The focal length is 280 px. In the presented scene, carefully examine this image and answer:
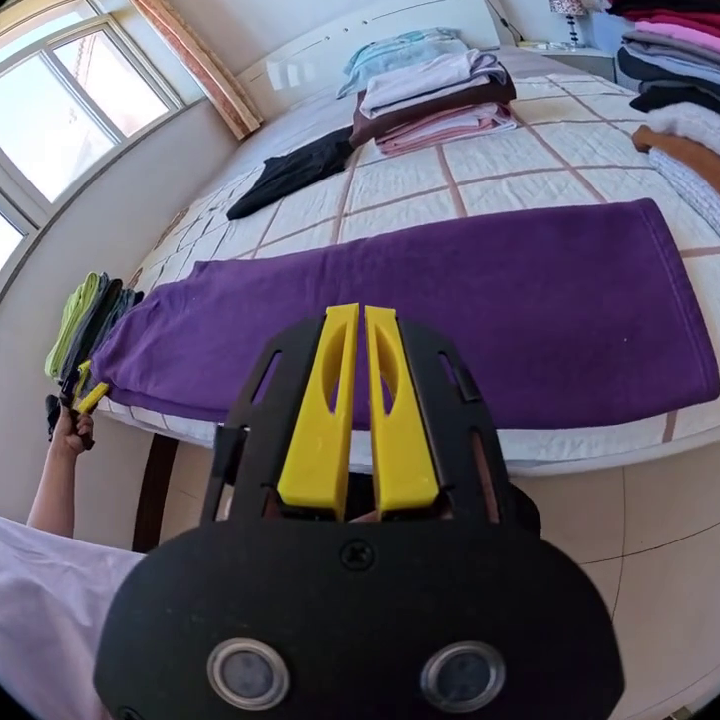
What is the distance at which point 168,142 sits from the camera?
3.169 feet

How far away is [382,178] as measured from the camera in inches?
15.18

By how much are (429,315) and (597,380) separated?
13.2 cm

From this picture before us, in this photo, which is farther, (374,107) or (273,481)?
(374,107)

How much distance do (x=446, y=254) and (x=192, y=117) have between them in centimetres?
188.4

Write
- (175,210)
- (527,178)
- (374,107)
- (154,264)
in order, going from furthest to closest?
(175,210)
(154,264)
(374,107)
(527,178)

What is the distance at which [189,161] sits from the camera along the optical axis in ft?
3.583

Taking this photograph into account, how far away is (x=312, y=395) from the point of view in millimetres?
82

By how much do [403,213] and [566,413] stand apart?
0.279 meters

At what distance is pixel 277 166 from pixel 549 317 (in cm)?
72.7

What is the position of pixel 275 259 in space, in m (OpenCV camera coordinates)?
(-0.107, -0.126, 0.333)

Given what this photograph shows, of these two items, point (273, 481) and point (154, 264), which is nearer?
point (273, 481)

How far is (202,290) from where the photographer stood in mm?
383

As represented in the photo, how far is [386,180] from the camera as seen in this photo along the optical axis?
0.377 meters

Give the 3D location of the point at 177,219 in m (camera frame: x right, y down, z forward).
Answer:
(-0.815, -0.609, 0.988)

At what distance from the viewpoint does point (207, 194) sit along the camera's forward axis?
3.083 feet

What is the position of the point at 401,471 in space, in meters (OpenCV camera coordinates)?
(0.010, 0.027, 0.066)

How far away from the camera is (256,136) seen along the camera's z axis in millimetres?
1267

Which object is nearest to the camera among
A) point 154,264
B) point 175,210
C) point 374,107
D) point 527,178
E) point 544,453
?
point 544,453

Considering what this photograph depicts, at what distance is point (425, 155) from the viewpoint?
376 millimetres

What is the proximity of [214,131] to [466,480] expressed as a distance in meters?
2.030

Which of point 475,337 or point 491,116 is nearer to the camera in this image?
point 475,337

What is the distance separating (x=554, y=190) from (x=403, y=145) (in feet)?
0.942
